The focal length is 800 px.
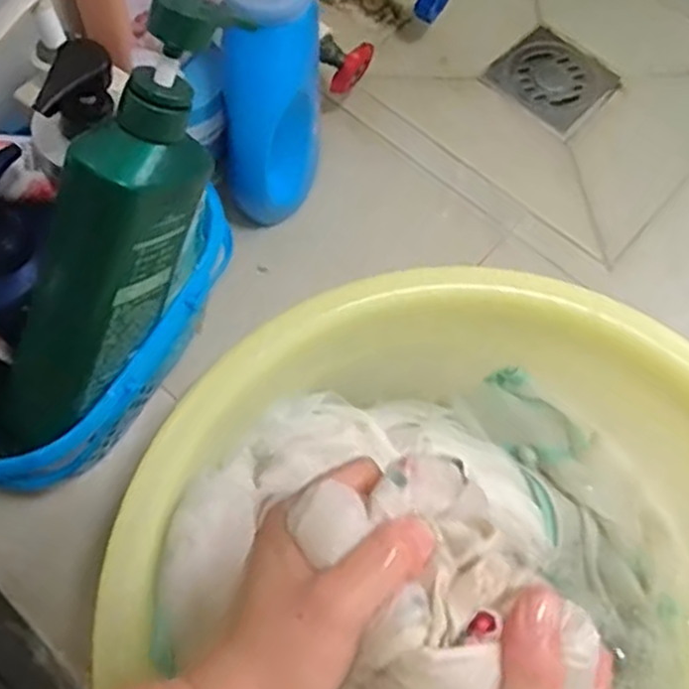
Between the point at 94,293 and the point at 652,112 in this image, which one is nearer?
the point at 94,293

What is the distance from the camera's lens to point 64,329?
0.454m

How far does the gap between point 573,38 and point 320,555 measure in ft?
2.205

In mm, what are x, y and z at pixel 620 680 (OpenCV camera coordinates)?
(176, 213, 527)

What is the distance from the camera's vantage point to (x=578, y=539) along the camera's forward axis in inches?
20.62

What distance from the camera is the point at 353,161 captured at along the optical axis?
699mm

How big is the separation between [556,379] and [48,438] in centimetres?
32.9

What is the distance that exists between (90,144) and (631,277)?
46.6 centimetres

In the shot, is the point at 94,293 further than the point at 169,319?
No

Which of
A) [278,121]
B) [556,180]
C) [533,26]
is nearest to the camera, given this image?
[278,121]

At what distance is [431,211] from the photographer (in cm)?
68.9

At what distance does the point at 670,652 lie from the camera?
52.9 cm

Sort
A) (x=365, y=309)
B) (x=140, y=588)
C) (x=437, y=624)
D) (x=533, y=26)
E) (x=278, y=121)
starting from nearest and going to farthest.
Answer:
(x=437, y=624) → (x=140, y=588) → (x=365, y=309) → (x=278, y=121) → (x=533, y=26)

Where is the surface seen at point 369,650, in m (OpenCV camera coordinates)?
(0.009, 0.110, 0.295)

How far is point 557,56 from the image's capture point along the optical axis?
2.587 ft

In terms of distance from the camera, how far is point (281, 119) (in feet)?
1.843

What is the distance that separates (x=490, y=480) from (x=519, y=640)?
209mm

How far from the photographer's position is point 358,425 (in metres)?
0.500

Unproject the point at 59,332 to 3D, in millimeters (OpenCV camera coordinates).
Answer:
(-165, -7, 455)

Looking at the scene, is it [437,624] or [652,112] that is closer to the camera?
[437,624]

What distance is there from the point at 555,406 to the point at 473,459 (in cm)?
7.0

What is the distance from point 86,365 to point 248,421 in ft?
0.321

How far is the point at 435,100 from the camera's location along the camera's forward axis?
0.752 metres
